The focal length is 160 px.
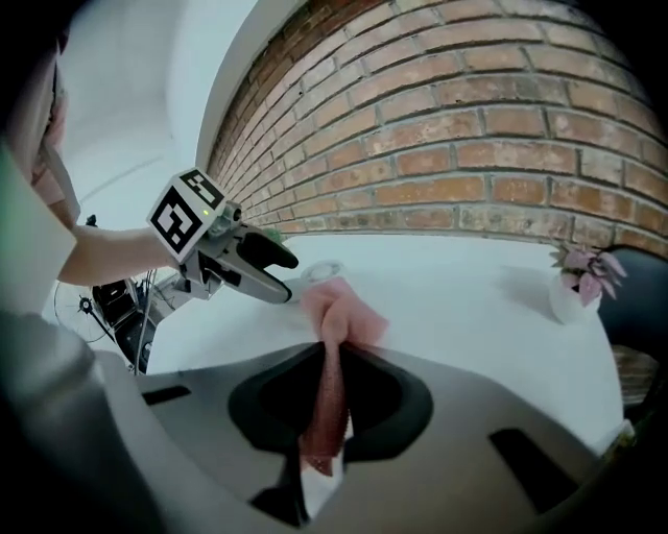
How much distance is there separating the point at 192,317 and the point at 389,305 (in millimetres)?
436

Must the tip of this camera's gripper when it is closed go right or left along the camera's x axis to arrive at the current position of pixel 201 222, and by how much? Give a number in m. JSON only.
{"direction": "left", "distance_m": 0.117}

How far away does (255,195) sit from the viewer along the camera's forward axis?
729 mm

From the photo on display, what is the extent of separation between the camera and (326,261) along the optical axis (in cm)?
35.5

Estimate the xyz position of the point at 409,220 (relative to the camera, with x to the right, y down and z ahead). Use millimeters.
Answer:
(173, -99, 333)

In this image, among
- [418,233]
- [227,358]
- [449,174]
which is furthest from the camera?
[418,233]

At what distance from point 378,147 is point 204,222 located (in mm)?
346

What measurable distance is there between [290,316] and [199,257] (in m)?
0.145

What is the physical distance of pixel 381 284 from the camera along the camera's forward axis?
230mm

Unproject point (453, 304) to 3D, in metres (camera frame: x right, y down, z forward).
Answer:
(0.138, 0.047, 0.154)

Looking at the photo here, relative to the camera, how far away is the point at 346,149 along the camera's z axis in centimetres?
33.4

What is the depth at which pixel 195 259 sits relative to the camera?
13.4 centimetres

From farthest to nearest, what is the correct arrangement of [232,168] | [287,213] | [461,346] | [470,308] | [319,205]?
[232,168] → [287,213] → [319,205] → [470,308] → [461,346]

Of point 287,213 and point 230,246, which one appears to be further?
point 287,213

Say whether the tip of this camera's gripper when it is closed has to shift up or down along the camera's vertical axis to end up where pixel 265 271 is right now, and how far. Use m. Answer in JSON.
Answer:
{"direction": "up", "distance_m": 0.043}

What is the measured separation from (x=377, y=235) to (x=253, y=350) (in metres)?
0.367

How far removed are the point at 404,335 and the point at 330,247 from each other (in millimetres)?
312

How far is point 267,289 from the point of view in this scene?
6.85 inches

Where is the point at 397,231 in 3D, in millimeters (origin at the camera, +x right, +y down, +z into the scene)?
(155, -80, 367)

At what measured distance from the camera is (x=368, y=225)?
16.25 inches

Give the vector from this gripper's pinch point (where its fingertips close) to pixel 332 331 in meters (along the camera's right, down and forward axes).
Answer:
(0.006, -0.004, 0.003)

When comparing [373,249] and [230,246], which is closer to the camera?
[230,246]

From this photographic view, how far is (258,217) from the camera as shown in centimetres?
82.8

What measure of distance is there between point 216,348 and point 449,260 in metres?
0.399

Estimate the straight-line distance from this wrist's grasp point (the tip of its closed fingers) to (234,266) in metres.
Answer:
0.123

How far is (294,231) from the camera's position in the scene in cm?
65.4
